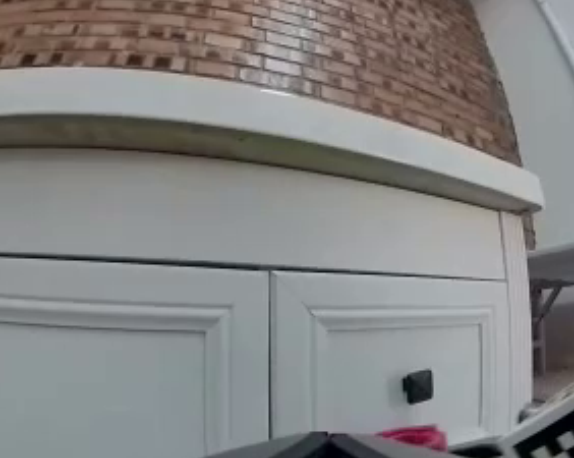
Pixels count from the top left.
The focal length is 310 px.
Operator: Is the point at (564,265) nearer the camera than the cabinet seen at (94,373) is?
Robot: No.
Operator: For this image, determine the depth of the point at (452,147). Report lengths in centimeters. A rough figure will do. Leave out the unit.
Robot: 30
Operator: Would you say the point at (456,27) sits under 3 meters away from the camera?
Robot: Yes.
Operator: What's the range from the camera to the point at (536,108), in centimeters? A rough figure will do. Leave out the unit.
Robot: 106
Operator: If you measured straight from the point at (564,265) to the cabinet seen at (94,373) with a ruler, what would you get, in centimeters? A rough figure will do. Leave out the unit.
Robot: 81
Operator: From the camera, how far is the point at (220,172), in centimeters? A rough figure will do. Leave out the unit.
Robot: 26
